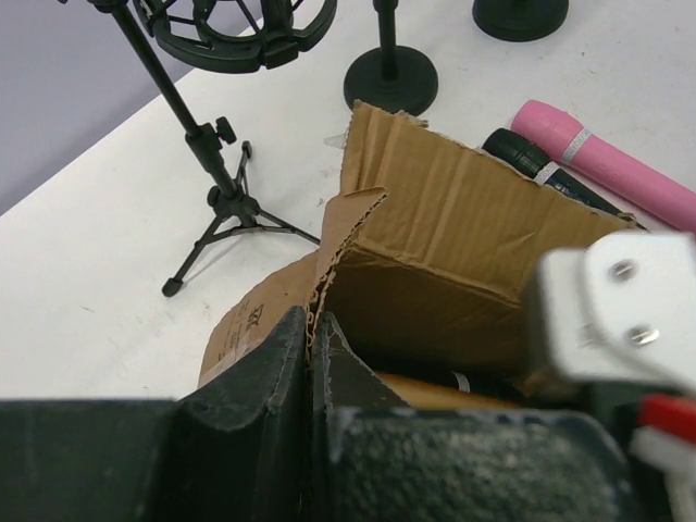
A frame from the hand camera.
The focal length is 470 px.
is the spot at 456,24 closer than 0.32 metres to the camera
nope
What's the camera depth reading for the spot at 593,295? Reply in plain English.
The z-distance from the camera to the spot at 593,295 is 0.130 metres.
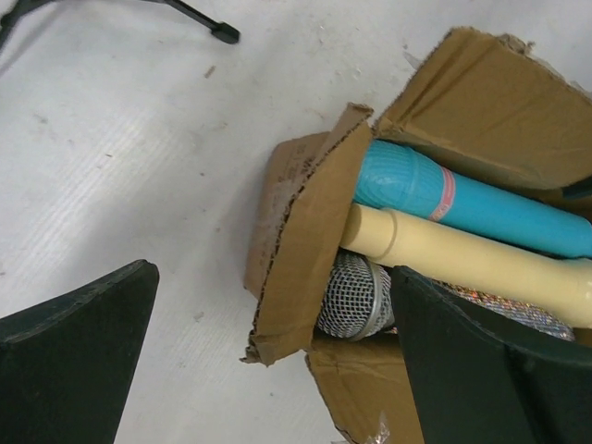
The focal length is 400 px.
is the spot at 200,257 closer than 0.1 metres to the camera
nope
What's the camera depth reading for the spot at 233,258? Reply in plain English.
The z-distance from the camera to the spot at 233,258 is 0.328 metres.
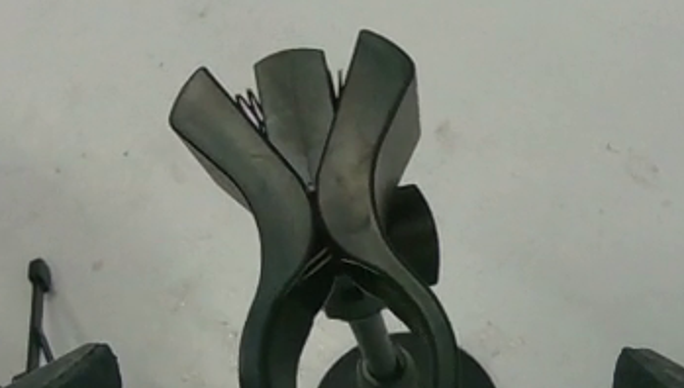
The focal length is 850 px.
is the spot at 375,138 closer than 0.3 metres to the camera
yep
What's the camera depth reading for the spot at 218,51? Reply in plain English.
The z-distance from the camera to the spot at 218,51 is 0.590 metres.
